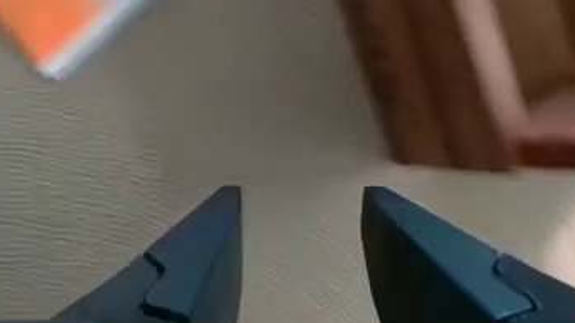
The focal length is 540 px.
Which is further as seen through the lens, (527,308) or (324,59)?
(324,59)

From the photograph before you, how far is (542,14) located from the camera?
172 mm

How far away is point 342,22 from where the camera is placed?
15.7 cm

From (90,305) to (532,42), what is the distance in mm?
159

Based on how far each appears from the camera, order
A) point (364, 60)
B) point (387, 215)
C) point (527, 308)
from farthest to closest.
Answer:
1. point (364, 60)
2. point (387, 215)
3. point (527, 308)

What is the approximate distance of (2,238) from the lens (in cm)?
12.8

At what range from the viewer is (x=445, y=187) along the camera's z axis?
17.2 centimetres

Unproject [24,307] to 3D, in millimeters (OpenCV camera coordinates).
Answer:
(-63, 35, 130)

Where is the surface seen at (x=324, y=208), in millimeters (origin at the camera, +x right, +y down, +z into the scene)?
(10, 13, 158)

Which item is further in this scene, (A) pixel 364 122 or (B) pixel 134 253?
(A) pixel 364 122

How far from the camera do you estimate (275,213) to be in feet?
0.501

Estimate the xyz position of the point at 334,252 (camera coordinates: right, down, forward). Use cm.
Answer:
(1.3, 2.6, 16.0)

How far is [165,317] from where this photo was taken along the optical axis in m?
0.059

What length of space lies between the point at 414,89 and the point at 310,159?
1.40 inches

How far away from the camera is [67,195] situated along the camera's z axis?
132 millimetres

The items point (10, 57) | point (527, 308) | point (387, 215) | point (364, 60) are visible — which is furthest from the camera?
point (364, 60)

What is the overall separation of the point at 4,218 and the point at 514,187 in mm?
152

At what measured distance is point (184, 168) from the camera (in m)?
0.143

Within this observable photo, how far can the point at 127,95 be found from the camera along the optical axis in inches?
5.38

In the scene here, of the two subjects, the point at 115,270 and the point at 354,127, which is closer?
the point at 115,270

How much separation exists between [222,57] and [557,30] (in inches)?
4.28

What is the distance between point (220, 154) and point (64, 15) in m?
0.053

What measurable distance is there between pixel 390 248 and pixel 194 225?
0.032m
